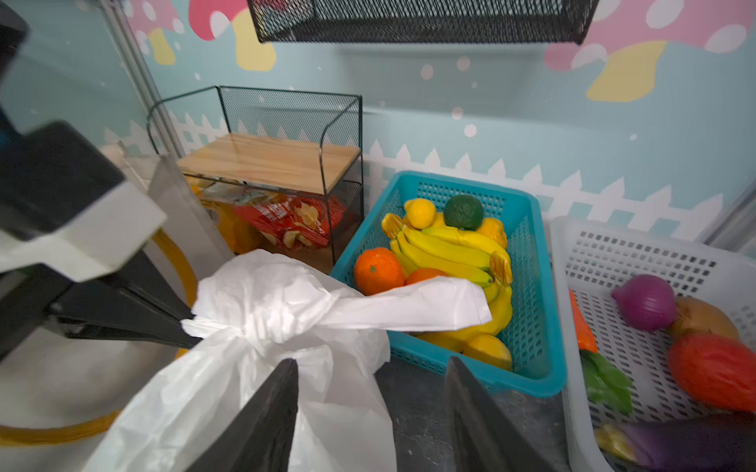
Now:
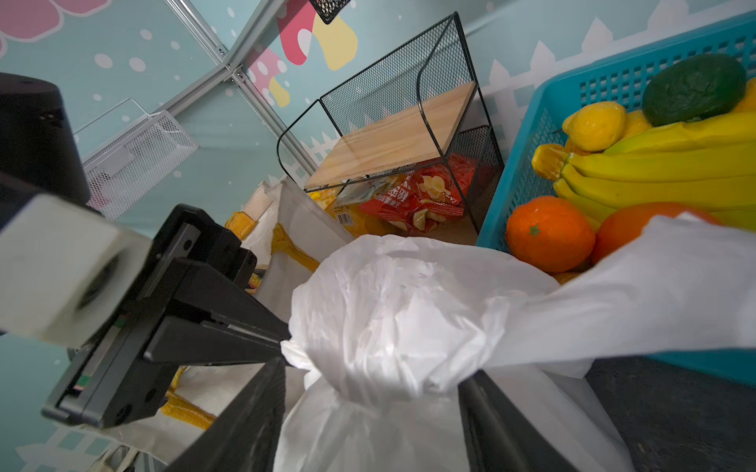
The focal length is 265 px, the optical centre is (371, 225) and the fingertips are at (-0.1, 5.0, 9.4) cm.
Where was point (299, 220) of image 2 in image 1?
[167, 201]
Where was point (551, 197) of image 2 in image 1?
[387, 249]
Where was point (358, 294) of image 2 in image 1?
[255, 282]
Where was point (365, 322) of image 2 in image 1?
[259, 297]
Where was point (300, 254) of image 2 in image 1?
[161, 236]
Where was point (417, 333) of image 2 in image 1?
[296, 294]
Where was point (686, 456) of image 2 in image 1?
[417, 422]
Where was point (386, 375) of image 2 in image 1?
[272, 317]
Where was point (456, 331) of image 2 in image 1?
[318, 292]
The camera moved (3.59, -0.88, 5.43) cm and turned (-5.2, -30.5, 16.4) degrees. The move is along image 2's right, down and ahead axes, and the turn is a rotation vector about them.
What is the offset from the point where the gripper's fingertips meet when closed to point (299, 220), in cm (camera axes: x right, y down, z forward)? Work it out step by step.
Same point in image 1: (167, 201)
Lens distortion: small
With the camera's turn undone = (167, 201) rotated by (5.2, 30.5, -16.4) degrees = (334, 213)
Parallax in x = 334 − 299 = 35 px
Pixels from centre = 334 − 371 = -37 px
Depth = (focal length × move right − pixels from centre × move ahead) ÷ parallax = (265 × 3.59 − (-37) × 5.43) ÷ 35 = (951.35 − (-200.91)) ÷ 35 = 1152.26 ÷ 35 = 32.9 cm
Right of the camera = (x − centre x) × depth ÷ focal length = (299 − 371) × 32.9 ÷ 265 = -8.9 cm
Down from the camera = (y − centre y) × depth ÷ focal length = (220 − 225) × 32.9 ÷ 265 = -0.6 cm
Offset = (right, down, depth) − fingertips = (-8.9, -0.6, 32.9) − (-0.1, 5.0, 9.4) = (-8.8, -5.6, 23.5) cm
Would the fingertips close on that exact spot? no
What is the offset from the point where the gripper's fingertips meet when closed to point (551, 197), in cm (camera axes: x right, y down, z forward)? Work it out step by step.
Same point in image 1: (387, 249)
Lens distortion: small
With the camera's turn undone = (387, 249) rotated by (5.2, 30.5, -16.4) degrees = (551, 197)
Parallax in x = 551 − 551 = 0 px, too small to triangulate
Depth ≈ 24.2 cm
Right of the camera = (x − centre x) × depth ÷ focal length = (551 − 371) × 24.2 ÷ 265 = 16.4 cm
Down from the camera = (y − centre y) × depth ÷ focal length = (197 − 225) × 24.2 ÷ 265 = -2.6 cm
Offset = (right, down, depth) − fingertips = (16.4, -2.6, 24.2) − (-0.1, 5.0, 9.4) = (16.5, -7.6, 14.8) cm
Would the fingertips close on that exact spot? no
